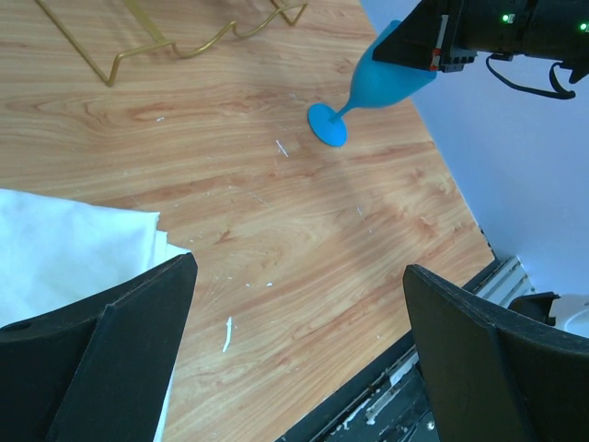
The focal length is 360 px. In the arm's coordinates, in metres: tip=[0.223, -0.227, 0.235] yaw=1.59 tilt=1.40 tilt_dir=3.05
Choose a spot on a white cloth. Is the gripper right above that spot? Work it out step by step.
White cloth: at (66, 250)
Spot straight below the gripper: (165, 344)
Offset right in the picture ~ -0.096 m
Offset up in the picture ~ 0.059 m
Picture right, in the arm's axes = (cos(yaw), sin(yaw)) = (cos(1.59), sin(1.59)) = (-0.019, 1.000)
Picture up, in the arm's axes = (-sin(yaw), cos(yaw)) = (-1.000, -0.019)
Move = offset right * picture right + offset up * picture up = -0.096 * (-0.019, 1.000) + 0.059 * (-1.000, -0.019) = (-0.057, -0.097) m
Target = tip + move = (0.223, -0.227) + (-0.057, -0.097) = (0.166, -0.324) m
Length of the move = sqrt((-0.057)**2 + (-0.097)**2) = 0.113 m
Lined up (within 0.02 m)? 0.113 >= 0.02, so no
